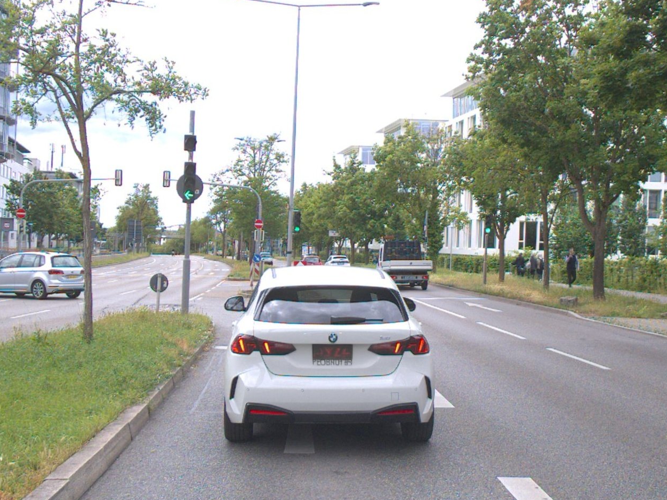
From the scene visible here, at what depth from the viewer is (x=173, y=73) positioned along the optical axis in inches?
487

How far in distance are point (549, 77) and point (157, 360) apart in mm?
20247

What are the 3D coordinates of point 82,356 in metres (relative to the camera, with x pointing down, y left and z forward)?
(1.26, 3.11, 10.63)

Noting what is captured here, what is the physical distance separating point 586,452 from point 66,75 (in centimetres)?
906

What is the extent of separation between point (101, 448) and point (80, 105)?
6.62m

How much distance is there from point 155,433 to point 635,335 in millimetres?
13277

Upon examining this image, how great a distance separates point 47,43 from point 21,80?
55.9 inches

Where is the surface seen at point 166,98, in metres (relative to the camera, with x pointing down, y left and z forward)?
(-2.09, 2.43, 12.49)

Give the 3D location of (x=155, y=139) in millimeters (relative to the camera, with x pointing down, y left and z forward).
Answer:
(-1402, 2368, 11458)

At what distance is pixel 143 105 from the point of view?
1161 centimetres

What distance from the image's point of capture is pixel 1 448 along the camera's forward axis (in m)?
5.87

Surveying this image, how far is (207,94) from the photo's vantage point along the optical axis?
1258 centimetres

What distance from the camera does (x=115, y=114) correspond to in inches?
455

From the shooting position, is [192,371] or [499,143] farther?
[499,143]

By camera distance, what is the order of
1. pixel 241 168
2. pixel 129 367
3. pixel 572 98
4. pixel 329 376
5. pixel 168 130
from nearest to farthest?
pixel 329 376 → pixel 129 367 → pixel 168 130 → pixel 572 98 → pixel 241 168

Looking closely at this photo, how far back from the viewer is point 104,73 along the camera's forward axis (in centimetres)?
1211

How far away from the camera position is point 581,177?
98.5 ft

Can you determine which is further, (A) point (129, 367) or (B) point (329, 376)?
(A) point (129, 367)

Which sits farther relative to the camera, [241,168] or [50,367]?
[241,168]

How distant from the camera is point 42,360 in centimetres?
1047

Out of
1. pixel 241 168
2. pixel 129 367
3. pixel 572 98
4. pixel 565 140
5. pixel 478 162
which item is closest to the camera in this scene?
pixel 129 367

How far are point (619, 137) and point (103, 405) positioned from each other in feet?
80.2

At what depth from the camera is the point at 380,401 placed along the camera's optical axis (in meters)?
6.52
